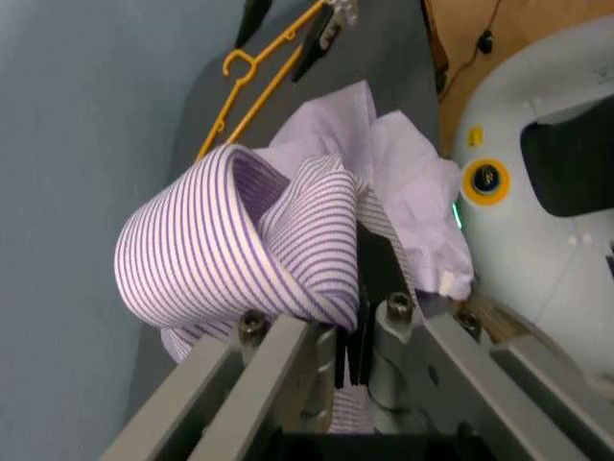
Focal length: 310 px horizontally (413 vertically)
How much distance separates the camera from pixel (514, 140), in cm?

It's roughly 64.6 cm from the lens.

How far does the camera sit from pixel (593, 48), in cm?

I'd estimate 65.3 cm.

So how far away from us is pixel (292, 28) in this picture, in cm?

Maybe 69.5 cm.

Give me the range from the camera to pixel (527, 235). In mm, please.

Its depth is about 567 mm.

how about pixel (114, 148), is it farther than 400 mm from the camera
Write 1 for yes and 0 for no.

1

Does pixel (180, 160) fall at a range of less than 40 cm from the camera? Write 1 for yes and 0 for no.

0

